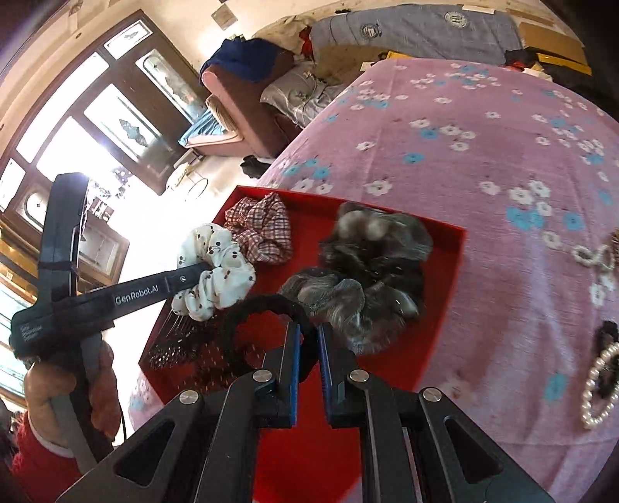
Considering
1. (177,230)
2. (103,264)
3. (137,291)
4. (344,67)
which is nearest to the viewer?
(137,291)

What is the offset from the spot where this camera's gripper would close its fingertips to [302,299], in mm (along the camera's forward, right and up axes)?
(16, -3, 17)

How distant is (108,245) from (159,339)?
3.23 metres

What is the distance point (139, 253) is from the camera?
2.27m

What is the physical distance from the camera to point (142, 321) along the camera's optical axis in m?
1.65

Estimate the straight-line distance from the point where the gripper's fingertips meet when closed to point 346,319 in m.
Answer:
0.02

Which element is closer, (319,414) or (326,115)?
(319,414)

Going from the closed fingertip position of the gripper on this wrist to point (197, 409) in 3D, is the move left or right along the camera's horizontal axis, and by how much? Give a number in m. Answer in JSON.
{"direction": "left", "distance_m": 0.035}

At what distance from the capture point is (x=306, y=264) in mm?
208

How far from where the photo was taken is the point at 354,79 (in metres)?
1.06

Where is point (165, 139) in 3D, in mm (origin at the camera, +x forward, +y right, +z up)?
(2509, -1929, 1756)

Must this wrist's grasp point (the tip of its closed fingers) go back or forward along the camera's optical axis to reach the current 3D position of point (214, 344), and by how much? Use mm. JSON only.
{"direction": "forward", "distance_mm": 47}

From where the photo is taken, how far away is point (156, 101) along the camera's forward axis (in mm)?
2114

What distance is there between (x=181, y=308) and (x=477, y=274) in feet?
0.77

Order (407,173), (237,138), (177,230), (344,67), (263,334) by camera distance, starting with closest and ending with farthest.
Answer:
1. (263,334)
2. (407,173)
3. (344,67)
4. (237,138)
5. (177,230)

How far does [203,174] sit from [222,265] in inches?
103.36

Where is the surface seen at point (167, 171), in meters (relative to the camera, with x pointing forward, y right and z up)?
(2.736, -1.940, 1.346)

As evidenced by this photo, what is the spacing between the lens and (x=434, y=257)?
16.4 cm

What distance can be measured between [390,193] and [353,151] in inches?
3.46

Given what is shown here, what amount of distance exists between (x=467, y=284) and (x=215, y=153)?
2.71m

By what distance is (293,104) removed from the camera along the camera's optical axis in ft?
3.99

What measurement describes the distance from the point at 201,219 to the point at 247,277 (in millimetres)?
1938

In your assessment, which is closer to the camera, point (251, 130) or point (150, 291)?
point (150, 291)

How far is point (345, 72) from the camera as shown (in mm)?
1091

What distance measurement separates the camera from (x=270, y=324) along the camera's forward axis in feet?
0.63

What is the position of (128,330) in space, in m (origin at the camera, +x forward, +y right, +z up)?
(1.719, -1.664, -0.596)

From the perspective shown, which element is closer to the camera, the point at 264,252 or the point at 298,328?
the point at 298,328
